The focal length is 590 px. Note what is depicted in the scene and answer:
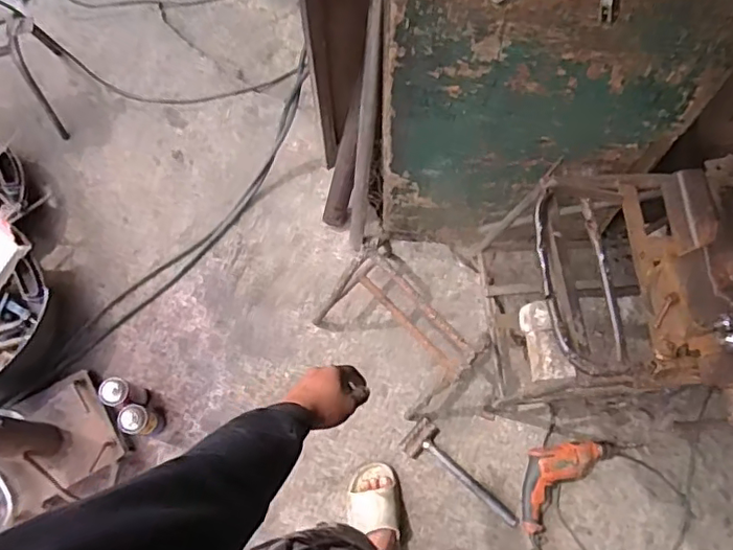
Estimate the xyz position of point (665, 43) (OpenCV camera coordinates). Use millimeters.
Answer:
(506, -392, 992)

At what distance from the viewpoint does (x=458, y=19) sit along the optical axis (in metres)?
0.982

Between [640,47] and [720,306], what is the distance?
45.9 cm

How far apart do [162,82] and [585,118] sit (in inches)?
48.53

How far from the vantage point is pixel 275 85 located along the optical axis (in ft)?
5.870

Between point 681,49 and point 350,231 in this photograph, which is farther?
point 350,231

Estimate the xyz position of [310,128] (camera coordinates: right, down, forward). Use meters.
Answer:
(-0.161, -0.420, 1.704)

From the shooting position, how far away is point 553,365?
1321 millimetres

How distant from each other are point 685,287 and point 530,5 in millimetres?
543

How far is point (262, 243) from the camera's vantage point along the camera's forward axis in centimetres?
164.0

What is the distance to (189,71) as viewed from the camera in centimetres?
180.3

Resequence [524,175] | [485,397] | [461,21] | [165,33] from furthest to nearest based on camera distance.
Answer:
[165,33] > [485,397] > [524,175] > [461,21]

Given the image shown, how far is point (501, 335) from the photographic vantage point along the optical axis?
1582 mm

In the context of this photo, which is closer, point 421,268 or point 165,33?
point 421,268

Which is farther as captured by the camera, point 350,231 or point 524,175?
point 350,231

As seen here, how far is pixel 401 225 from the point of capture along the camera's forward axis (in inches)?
63.15

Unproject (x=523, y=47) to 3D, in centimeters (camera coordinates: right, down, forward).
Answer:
(27.4, -39.6, 102.9)

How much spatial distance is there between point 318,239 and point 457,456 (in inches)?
26.89

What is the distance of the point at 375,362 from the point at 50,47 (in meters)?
1.334

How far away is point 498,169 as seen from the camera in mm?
1367

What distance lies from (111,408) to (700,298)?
4.161 feet

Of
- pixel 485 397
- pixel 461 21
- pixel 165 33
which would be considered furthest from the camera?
pixel 165 33

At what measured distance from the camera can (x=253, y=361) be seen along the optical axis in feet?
5.067
